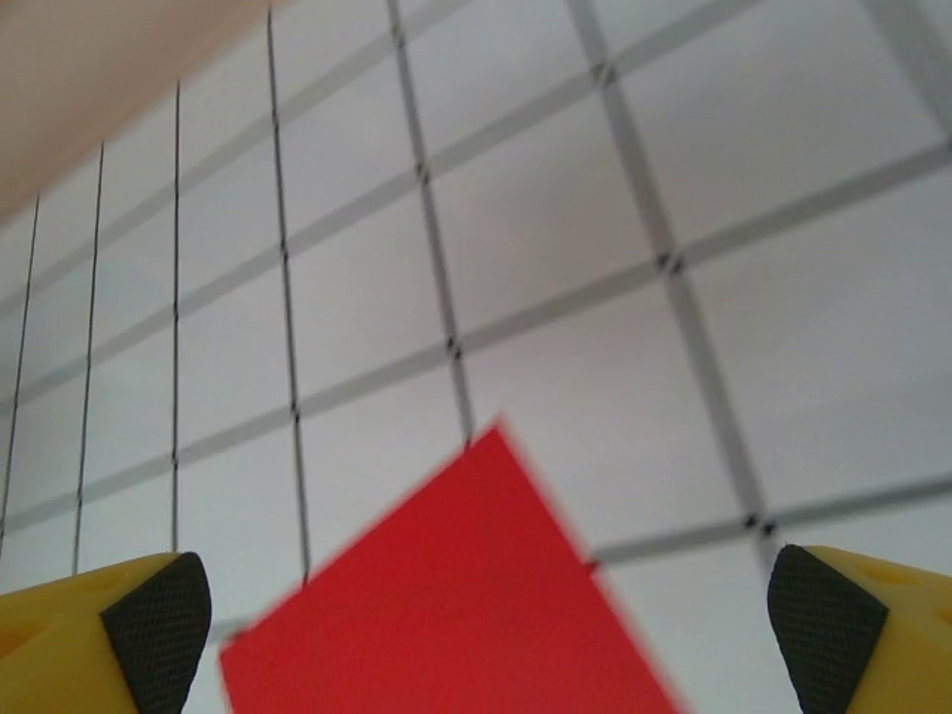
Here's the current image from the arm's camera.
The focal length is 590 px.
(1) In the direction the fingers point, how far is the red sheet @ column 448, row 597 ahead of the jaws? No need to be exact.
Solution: 10cm
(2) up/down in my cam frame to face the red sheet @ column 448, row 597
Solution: down
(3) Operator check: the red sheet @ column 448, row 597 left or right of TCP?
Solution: left
